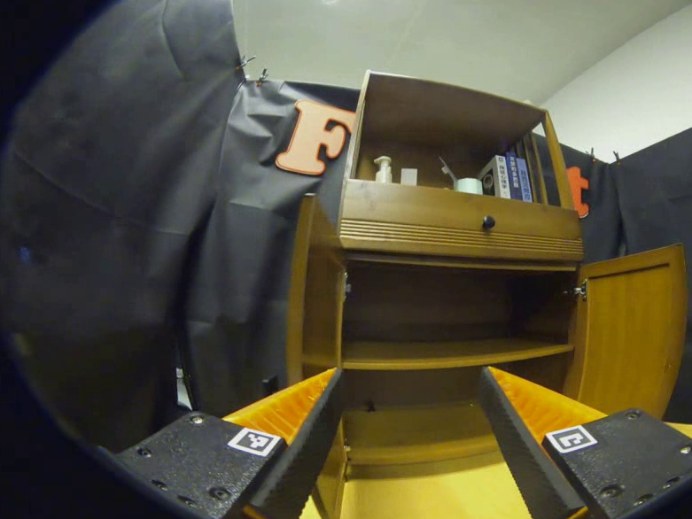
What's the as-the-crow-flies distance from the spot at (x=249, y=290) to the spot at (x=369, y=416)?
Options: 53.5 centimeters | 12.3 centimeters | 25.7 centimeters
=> 53.5 centimeters
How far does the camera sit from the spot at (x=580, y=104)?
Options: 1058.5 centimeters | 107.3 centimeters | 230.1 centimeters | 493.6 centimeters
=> 107.3 centimeters
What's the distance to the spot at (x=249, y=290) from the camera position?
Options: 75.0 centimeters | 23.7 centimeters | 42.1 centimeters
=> 75.0 centimeters
